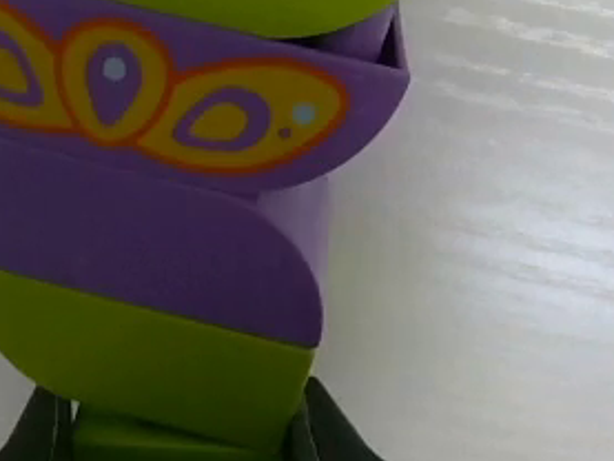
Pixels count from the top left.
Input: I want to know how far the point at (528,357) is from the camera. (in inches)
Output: Somewhere near 5.9 in.
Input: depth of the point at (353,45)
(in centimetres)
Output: 9.4 cm.
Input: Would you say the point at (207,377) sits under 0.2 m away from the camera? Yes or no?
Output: Yes
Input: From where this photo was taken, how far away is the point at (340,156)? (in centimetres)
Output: The depth is 10.0 cm.
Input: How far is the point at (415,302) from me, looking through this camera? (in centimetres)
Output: 14.5 cm from the camera.
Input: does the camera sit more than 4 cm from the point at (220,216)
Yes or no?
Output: Yes
